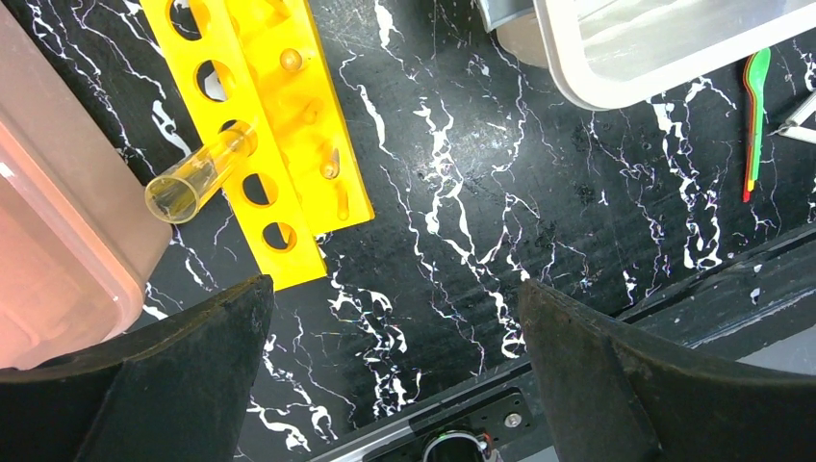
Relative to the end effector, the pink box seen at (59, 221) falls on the left.
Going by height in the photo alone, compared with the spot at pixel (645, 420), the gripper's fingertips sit higher.
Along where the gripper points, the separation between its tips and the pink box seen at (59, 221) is 58 millimeters.
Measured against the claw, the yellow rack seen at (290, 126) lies left.
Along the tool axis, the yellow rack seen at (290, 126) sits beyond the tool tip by 175 millimeters.
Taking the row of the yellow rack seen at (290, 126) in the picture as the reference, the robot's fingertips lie below it.
